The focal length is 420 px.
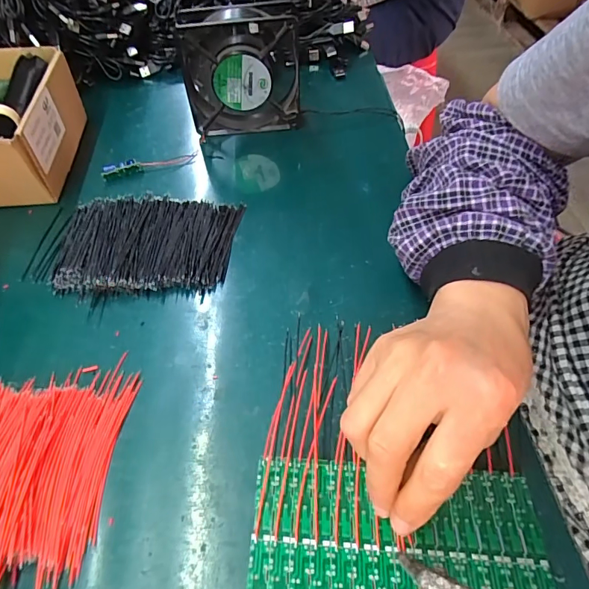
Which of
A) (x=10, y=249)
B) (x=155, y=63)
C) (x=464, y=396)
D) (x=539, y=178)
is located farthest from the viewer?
(x=155, y=63)

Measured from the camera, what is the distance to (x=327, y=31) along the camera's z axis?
51.6 centimetres

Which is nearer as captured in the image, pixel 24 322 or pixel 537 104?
pixel 537 104

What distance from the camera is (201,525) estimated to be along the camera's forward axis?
253mm

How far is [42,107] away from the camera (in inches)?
15.11

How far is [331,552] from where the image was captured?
0.762ft

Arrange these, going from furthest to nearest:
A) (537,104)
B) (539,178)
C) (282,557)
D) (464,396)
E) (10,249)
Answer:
(10,249) → (539,178) → (537,104) → (282,557) → (464,396)

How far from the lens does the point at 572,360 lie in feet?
1.05

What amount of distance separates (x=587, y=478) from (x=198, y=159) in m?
0.43

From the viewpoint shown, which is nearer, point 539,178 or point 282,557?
point 282,557

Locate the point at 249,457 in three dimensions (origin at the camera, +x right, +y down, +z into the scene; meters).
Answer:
(-0.029, 0.103, 0.271)

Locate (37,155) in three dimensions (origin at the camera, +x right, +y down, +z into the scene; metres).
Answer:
(-0.244, -0.132, 0.379)

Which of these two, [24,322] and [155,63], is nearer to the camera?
[24,322]

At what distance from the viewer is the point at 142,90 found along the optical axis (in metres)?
0.53

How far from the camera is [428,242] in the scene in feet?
0.99

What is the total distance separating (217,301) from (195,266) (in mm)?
37

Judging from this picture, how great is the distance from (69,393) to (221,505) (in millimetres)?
132

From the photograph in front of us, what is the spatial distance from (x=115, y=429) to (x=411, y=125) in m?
0.87

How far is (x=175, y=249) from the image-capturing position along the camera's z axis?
1.178 ft

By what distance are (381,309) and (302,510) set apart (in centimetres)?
15.3

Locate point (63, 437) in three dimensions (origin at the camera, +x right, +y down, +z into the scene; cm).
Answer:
(-15.2, 9.3, 27.3)

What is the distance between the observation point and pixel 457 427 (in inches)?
7.88

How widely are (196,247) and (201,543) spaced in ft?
0.72
